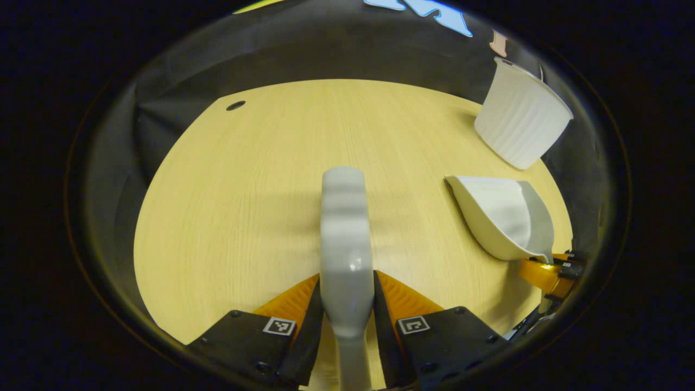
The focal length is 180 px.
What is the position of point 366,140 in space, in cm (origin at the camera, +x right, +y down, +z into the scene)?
(3.0, -10.3, 26.2)

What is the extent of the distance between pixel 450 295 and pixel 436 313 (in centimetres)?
12.7

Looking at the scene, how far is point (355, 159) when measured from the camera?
24.0cm

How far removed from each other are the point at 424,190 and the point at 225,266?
28.4cm

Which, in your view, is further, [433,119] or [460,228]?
[433,119]

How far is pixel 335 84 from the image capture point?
384 mm

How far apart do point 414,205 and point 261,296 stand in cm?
22.1

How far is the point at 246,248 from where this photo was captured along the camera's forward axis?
0.17 metres

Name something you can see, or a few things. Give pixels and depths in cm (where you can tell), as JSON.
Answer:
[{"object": "bin", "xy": [520, 119]}, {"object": "wooden desktop", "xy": [244, 189], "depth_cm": 21.1}, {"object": "small broom", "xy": [345, 228], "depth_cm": 12.5}, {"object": "dustpan", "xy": [505, 216]}]

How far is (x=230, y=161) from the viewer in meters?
0.23

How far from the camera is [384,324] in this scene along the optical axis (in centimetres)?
7.1

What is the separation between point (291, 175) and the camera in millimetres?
224

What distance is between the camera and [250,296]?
0.469 feet

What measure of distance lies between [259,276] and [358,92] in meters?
0.46

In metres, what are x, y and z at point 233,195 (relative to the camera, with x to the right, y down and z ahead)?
(-0.159, -0.004, 0.206)

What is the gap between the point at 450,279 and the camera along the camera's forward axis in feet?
0.52

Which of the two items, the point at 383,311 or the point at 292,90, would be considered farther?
the point at 292,90

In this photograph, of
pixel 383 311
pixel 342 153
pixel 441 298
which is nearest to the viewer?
pixel 383 311
